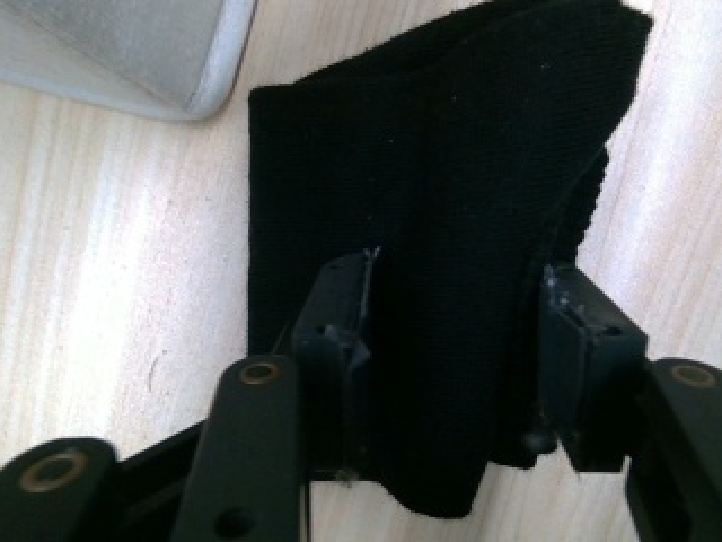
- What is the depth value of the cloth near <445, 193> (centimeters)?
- roughly 8.2 centimeters
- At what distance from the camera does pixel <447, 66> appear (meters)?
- roughly 0.083 meters
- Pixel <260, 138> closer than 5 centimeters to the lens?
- no
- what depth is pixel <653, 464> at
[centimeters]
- roughly 6.4 centimeters
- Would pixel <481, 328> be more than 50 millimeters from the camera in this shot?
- yes
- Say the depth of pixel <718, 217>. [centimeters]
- roughly 11.7 centimeters
